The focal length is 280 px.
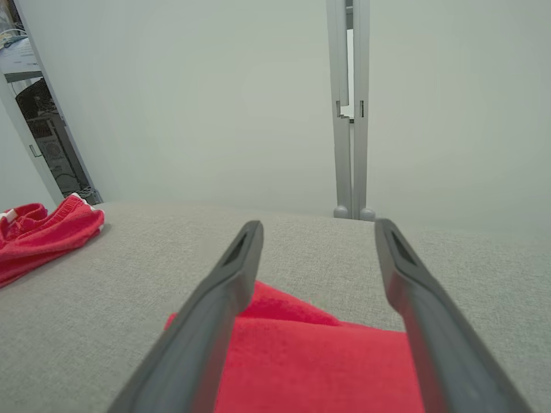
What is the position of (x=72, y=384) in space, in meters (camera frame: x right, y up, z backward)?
(-0.166, -0.146, -0.243)

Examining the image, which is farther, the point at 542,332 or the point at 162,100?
the point at 162,100

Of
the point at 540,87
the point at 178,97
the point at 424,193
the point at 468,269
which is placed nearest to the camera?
the point at 468,269

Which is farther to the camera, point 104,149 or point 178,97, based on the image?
point 104,149

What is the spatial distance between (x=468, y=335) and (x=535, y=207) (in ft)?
2.26

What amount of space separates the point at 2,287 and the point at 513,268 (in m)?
0.62

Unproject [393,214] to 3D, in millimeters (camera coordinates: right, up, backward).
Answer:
(293, -20, -674)

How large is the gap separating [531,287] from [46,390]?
0.45 m

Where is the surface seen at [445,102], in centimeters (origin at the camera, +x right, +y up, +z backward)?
(33.7, 20.8, -52.3)

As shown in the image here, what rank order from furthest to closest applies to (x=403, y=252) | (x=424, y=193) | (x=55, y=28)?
1. (x=55, y=28)
2. (x=424, y=193)
3. (x=403, y=252)

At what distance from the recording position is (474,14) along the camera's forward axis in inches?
17.48

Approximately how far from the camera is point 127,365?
24.8 cm

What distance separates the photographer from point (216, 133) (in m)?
0.80

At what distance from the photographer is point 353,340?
0.18 metres

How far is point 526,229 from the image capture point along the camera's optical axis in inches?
21.69

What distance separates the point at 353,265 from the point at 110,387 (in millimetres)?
246

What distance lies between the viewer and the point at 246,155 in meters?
0.79

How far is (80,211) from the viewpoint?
1.493 ft

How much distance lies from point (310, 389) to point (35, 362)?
0.864 feet

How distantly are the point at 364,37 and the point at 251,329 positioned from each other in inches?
22.74

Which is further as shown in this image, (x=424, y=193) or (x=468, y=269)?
(x=424, y=193)

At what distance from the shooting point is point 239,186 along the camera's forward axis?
852 millimetres

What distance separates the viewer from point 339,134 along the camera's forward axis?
2.130ft
